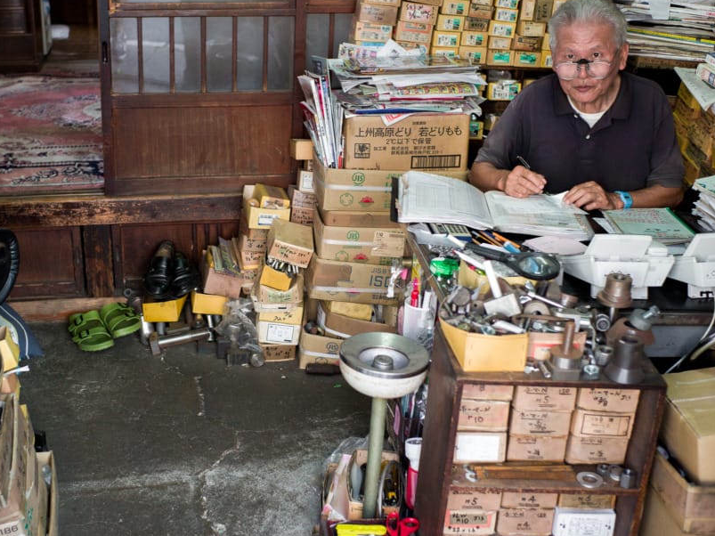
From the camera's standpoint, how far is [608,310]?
2232 millimetres

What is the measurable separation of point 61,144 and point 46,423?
6.65ft

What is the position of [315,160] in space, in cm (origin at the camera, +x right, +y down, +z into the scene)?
(-18, -46, 395)

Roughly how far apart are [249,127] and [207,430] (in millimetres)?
1452

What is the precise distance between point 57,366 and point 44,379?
0.12 m

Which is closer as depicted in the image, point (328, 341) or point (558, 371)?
point (558, 371)

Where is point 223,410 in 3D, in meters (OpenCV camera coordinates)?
(-0.53, 0.56, 3.59)

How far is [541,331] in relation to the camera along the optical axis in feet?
6.87

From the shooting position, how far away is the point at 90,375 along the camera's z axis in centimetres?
379

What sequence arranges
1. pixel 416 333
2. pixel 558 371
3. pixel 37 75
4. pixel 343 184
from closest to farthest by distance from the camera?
pixel 558 371
pixel 416 333
pixel 343 184
pixel 37 75

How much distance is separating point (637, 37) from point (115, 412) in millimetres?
2615

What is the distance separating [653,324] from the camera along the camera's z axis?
224 cm

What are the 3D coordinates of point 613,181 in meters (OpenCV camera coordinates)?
(0.87, -0.30, 3.21)

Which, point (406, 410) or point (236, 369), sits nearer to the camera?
point (406, 410)

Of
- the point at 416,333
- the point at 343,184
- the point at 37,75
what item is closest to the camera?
the point at 416,333

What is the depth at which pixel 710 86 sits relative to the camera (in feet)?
11.8

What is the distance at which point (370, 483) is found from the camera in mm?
2568

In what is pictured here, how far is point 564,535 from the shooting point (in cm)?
227

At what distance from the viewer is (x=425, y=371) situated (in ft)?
7.79

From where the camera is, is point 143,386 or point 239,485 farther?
point 143,386

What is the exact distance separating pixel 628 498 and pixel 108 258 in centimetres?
280

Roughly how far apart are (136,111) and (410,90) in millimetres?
1270

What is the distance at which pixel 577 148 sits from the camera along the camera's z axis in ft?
10.5
